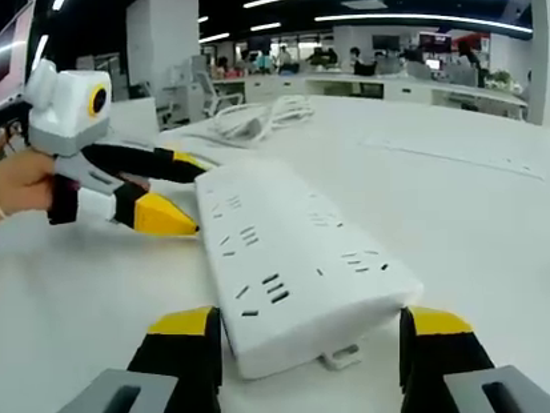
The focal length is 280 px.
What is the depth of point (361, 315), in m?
0.114
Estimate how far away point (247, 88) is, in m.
2.978
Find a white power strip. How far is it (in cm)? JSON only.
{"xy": [305, 283], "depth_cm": 12.3}
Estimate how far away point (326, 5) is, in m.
4.717
